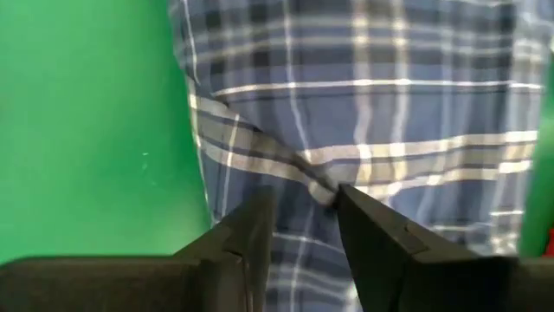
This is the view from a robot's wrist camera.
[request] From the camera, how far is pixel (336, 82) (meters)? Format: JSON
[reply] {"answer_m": 0.103}
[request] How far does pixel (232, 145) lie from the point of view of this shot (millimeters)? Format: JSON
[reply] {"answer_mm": 117}
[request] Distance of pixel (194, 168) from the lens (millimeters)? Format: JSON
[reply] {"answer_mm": 165}
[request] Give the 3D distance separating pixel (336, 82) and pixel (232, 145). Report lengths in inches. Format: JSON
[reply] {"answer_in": 1.9}
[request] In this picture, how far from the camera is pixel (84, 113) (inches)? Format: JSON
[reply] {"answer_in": 5.6}
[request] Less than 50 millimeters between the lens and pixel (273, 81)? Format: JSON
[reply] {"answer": false}
